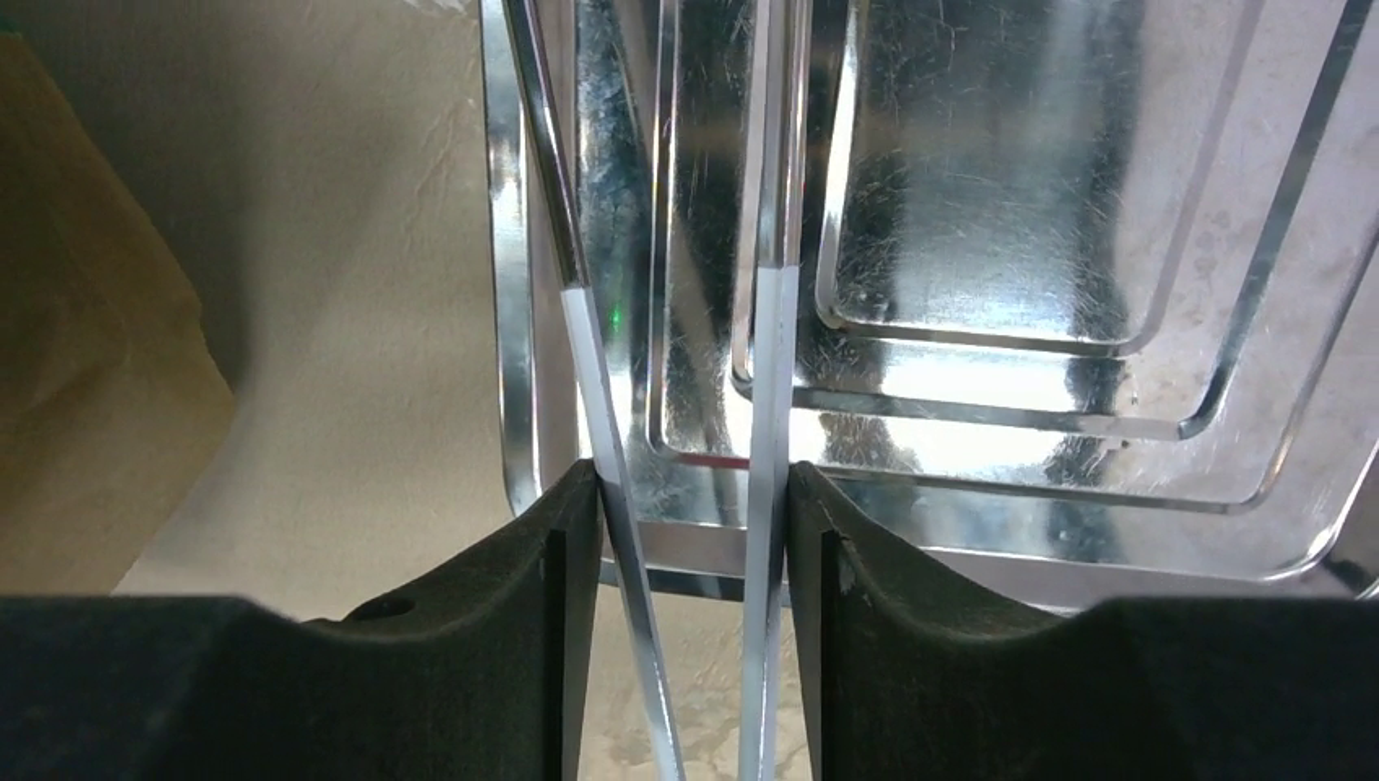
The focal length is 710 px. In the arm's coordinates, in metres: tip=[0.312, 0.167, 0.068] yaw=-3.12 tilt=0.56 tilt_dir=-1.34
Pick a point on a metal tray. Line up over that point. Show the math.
Metal tray: at (1088, 362)
Going straight down, the gripper lands at: (721, 392)
Error right in the picture ≈ 0.098 m
Error up in the picture ≈ 0.011 m
Picture right, in the arm's axes = (cos(yaw), sin(yaw)) = (cos(-3.12), sin(-3.12)) = (-1.000, -0.022)
Picture up, in the arm's axes = (-sin(yaw), cos(yaw)) = (0.022, -1.000)
Move = error right × picture right + error up × picture up = 0.098 × (-1.000, -0.022) + 0.011 × (0.022, -1.000) = (-0.098, -0.013) m
New position = tip + move = (0.312, 0.167) + (-0.098, -0.013) = (0.214, 0.154) m
Distance to move = √((-0.098)² + (-0.013)²) = 0.099 m
Already lined up (within 0.02 m)? 0.099 ≥ 0.02, so no
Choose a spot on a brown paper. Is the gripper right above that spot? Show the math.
Brown paper: at (117, 405)
Going straight down, the gripper lands at: (721, 392)
Error right in the picture ≈ -0.174 m
Error up in the picture ≈ -0.003 m
Picture right, in the arm's axes = (cos(yaw), sin(yaw)) = (cos(-3.12), sin(-3.12)) = (-1.000, -0.022)
Picture up, in the arm's axes = (-sin(yaw), cos(yaw)) = (0.022, -1.000)
Move = error right × picture right + error up × picture up = -0.174 × (-1.000, -0.022) + (-0.003) × (0.022, -1.000) = (0.174, 0.007) m
New position = tip + move = (0.312, 0.167) + (0.174, 0.007) = (0.486, 0.174) m
Distance to move = √(0.174² + 0.007²) = 0.174 m
Lined up (within 0.02 m)? 0.174 ≥ 0.02, so no
